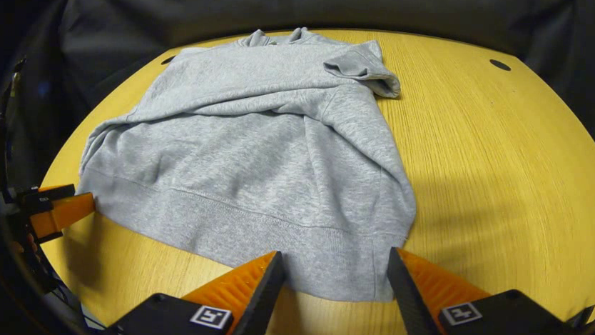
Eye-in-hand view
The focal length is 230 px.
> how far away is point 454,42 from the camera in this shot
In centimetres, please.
38.6 cm
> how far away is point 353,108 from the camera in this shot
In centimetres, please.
20.5 cm
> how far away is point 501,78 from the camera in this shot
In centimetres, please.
26.5 cm
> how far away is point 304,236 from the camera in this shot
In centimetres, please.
15.3 cm
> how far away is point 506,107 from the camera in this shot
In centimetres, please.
21.4 cm
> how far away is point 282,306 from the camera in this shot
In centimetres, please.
12.7 cm
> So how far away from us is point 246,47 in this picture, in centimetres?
35.8 cm
